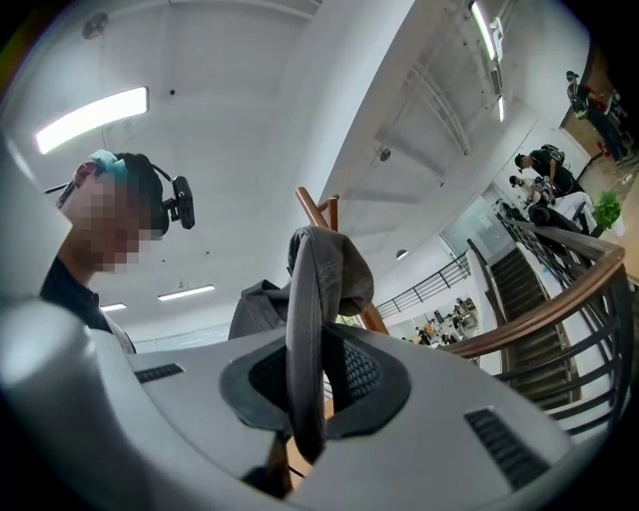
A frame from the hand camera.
Operator: Is the spot at pixel [274, 363] less than 10 cm from the camera?
Robot: Yes.
Operator: Tell me the distance from the viewpoint to the stiff brim @ [303, 379]. (in cm)
Robot: 5.3 cm.
Operator: How far apart, point to point, are the spot at pixel [308, 325] and the stiff brim @ [303, 379]? (in cm)
Robot: 2.4 cm.
